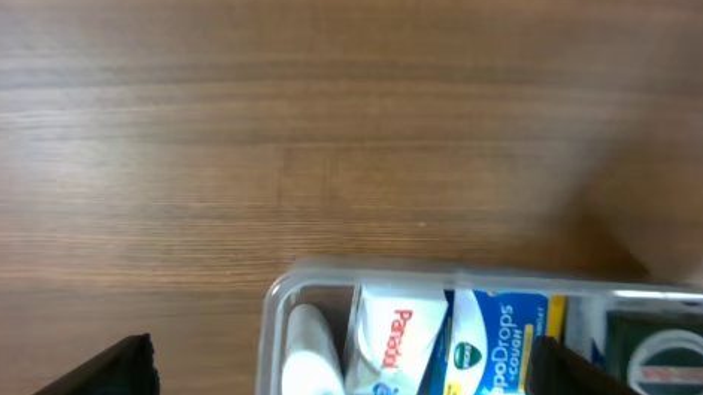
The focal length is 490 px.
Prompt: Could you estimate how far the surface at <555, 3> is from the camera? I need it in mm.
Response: 355

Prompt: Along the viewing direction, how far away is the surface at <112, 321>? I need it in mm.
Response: 333

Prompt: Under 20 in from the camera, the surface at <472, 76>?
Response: yes

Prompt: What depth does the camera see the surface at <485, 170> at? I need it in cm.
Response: 35.8

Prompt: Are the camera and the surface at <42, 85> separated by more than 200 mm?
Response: yes

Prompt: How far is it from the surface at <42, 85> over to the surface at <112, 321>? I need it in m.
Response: 0.167

